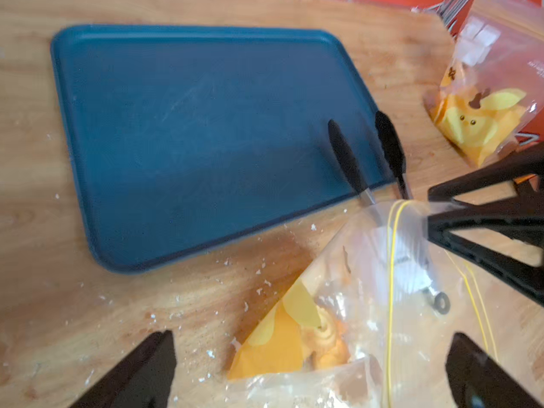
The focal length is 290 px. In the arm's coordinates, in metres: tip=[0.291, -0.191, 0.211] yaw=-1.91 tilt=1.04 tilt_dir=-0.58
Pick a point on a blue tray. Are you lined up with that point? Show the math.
Blue tray: pixel (196, 112)
Spot straight below the gripper: (231, 356)
Offset right in the image: about -0.069 m
Offset up in the image: about 0.230 m
Image right, in the arm's axes = (cos(yaw), sin(yaw)) = (cos(-1.91), sin(-1.91)) = (-0.333, -0.943)
Image up, in the arm's axes = (-sin(yaw), cos(yaw)) = (0.943, -0.333)
Move = offset right * image right + offset up * image up = -0.069 * (-0.333, -0.943) + 0.230 * (0.943, -0.333) = (0.240, -0.012) m
Target = tip + move = (0.291, -0.191) + (0.240, -0.012) = (0.531, -0.203) m
Length of the move = sqrt(0.240^2 + (-0.012)^2) = 0.240 m
Lined up (within 0.02 m)? 0.240 >= 0.02, so no
